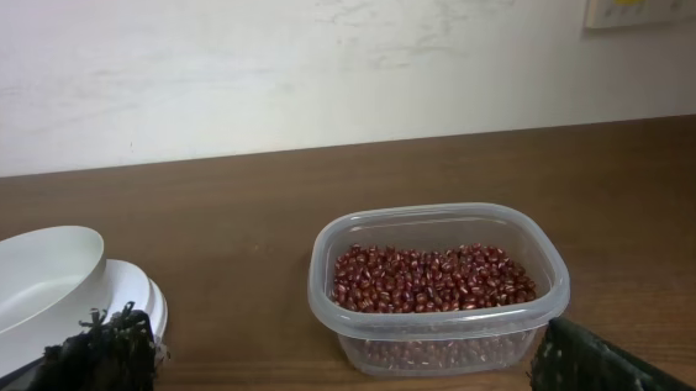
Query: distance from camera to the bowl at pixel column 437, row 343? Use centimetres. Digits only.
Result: 23.7
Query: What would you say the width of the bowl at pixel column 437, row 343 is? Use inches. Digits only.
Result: 6.1
